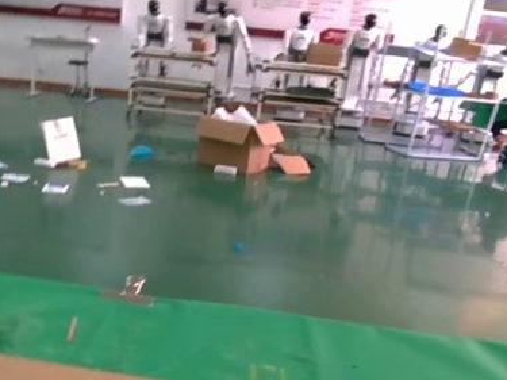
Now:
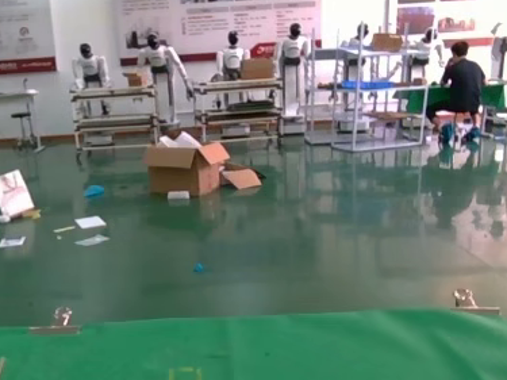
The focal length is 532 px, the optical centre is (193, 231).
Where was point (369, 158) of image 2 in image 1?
[421, 165]
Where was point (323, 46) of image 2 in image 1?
[396, 42]
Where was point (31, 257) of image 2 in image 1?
[72, 207]
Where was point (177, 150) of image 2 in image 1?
[232, 124]
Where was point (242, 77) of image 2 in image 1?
[307, 61]
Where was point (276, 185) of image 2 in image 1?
[321, 176]
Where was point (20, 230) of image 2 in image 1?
[65, 178]
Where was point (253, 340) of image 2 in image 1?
[338, 347]
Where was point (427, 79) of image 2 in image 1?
[499, 93]
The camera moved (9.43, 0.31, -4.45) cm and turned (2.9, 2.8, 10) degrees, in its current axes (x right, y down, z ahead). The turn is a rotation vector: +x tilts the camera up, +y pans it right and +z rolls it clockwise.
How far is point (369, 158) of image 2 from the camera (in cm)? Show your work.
Match in image 1: (421, 165)
Lens distortion: small
Without the rotation = (421, 165) rotated by (-2.9, -2.8, -10) degrees = (377, 158)
Disparity in x = 377 - 369 = 8 px, too small to triangulate
Depth ≈ 581.4 cm
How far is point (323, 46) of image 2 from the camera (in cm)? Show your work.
Match in image 1: (396, 42)
Lens distortion: small
Without the rotation = (396, 42) rotated by (-2.9, -2.8, -10) degrees = (331, 45)
Disparity in x = 331 - 323 = 8 px, too small to triangulate
Depth ≈ 655.8 cm
